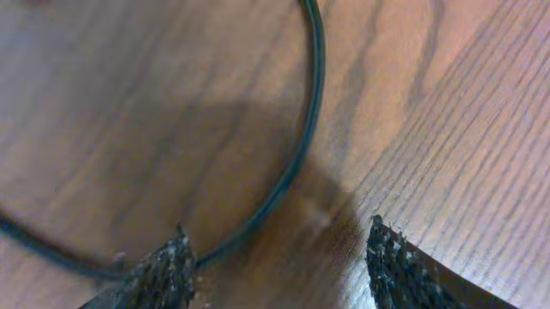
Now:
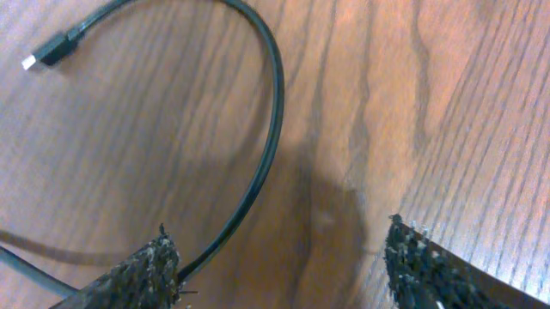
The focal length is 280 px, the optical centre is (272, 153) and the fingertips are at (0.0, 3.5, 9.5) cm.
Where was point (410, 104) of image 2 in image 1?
[414, 56]
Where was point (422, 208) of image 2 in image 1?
[400, 162]
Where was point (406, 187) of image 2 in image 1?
[390, 140]
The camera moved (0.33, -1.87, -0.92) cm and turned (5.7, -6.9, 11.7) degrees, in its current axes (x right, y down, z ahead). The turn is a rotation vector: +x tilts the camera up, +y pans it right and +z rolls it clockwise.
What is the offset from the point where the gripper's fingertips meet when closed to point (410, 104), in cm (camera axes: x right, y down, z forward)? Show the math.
In image 1: (414, 56)
Lens distortion: small
With the camera's turn undone = (414, 56) rotated by (-5.7, 6.9, -11.7) degrees = (432, 50)
Shift in y = 50 − 104 = -54 px
Pixels from centre = 50 − 153 = -103 px
Depth = (focal length × move down − pixels from centre × move ahead) ÷ shift = (280 × (-1.87) − (-103) × (-0.92)) ÷ (-54) = (-523.6 − 94.76) ÷ (-54) = -618.36 ÷ (-54) = 11.5 cm
Right of the camera = (x − centre x) × depth ÷ focal length = (410 − 272) × 11.5 ÷ 280 = 5.7 cm
Down from the camera = (y − centre y) × depth ÷ focal length = (104 − 153) × 11.5 ÷ 280 = -2.0 cm
Offset = (right, down, depth) − fingertips = (5.7, -2.0, 11.5) − (0.0, 3.5, 9.5) = (5.7, -5.5, 2.0) cm
Between the fingers? no
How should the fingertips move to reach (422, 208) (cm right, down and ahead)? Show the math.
In image 1: (400, 162)
Lens distortion: small
With the camera's turn undone = (400, 162) rotated by (-5.7, 6.9, -11.7) degrees = (446, 160)
Shift in y = 160 − 208 = -48 px
Pixels from centre = 160 − 153 = 7 px
Depth = (focal length × move down − pixels from centre × move ahead) ÷ shift = (280 × (-1.87) − 7 × (-0.92)) ÷ (-48) = (-523.6 − (-6.44)) ÷ (-48) = -517.16 ÷ (-48) = 10.8 cm
Right of the camera = (x − centre x) × depth ÷ focal length = (422 − 272) × 10.8 ÷ 280 = 5.8 cm
Down from the camera = (y − centre y) × depth ÷ focal length = (208 − 153) × 10.8 ÷ 280 = 2.1 cm
Offset = (right, down, depth) − fingertips = (5.8, 2.1, 10.8) − (0.0, 3.5, 9.5) = (5.8, -1.4, 1.3) cm
Between the fingers? no
